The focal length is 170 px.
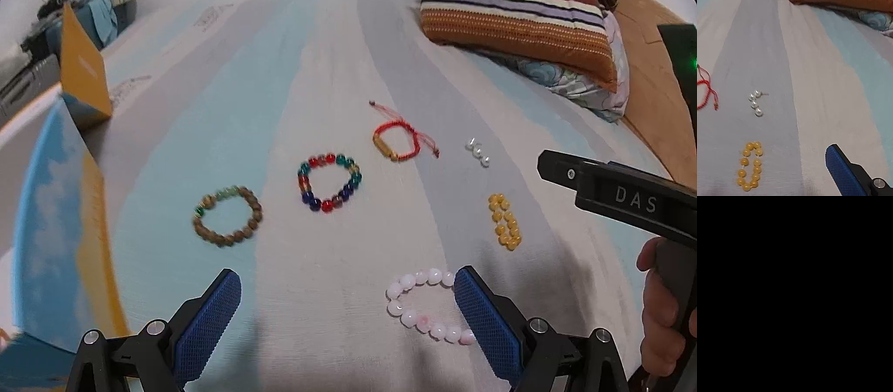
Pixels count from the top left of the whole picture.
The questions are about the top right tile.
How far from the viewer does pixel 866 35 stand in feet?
1.775

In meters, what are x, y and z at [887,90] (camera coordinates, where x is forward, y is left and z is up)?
(0.342, -0.207, 0.017)

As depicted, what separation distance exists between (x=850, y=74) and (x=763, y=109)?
20.6 cm

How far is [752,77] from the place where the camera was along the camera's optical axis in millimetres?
298

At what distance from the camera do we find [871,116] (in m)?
0.285

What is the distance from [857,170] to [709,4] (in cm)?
70.8

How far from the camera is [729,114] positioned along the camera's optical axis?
23.5 centimetres

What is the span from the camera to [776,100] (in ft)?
0.889

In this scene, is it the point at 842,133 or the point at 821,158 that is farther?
the point at 842,133

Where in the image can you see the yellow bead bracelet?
[750,166]

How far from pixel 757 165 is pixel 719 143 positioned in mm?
59

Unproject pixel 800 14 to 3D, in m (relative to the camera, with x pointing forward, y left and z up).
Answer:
(0.563, -0.032, 0.297)

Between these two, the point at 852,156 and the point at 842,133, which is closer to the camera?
the point at 852,156

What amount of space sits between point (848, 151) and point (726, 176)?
0.171 meters

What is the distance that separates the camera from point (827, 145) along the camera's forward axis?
0.236 meters

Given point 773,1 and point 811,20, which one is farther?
point 773,1

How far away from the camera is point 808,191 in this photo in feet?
0.621

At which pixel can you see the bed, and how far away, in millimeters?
[823, 51], 402 millimeters

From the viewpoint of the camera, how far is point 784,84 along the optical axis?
30.0 cm
